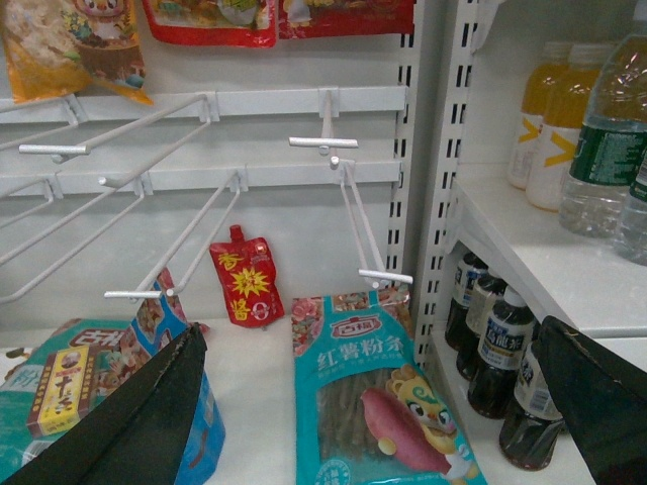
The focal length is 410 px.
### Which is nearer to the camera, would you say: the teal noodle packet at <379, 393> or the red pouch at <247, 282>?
teal noodle packet

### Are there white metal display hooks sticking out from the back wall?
Yes, there are several.

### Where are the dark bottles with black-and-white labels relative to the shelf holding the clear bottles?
Underneath that shelf

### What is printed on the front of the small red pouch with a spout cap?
It has a yellow flower-like burst and yellow characters.

